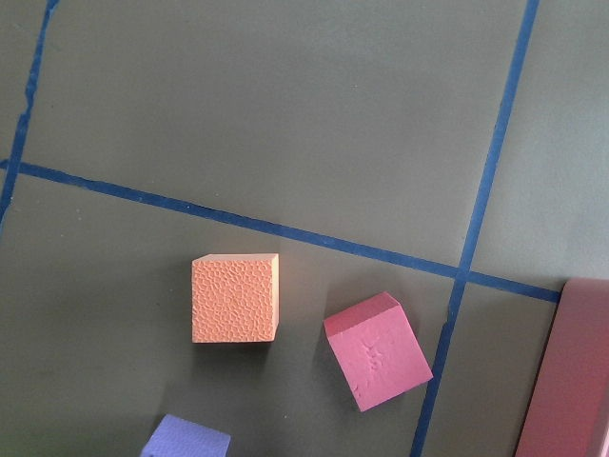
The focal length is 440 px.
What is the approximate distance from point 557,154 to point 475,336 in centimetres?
17.3

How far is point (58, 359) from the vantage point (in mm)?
383

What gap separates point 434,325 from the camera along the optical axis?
384 mm

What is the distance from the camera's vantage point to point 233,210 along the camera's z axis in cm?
38.0

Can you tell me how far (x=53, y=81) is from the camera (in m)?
0.38

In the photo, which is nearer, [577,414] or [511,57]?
[577,414]

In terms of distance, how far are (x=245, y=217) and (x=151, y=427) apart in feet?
0.66

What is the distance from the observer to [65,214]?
0.38 metres

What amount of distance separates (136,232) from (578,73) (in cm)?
40.4

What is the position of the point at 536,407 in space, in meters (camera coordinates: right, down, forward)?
(0.196, 0.153, 0.374)

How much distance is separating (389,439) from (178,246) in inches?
9.86

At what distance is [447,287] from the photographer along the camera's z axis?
1.255 ft

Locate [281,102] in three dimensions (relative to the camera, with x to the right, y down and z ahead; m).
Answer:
(-0.021, -0.107, 0.378)

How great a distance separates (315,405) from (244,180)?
20.6 cm

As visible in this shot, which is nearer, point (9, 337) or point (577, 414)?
point (577, 414)

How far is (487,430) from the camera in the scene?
387 mm

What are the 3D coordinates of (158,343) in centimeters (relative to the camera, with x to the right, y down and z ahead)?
(-12.8, 10.1, 38.3)

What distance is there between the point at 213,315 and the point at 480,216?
238 millimetres

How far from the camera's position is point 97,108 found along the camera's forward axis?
1.238 feet

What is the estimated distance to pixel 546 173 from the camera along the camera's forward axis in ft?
1.25

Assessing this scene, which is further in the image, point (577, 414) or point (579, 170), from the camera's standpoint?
point (579, 170)
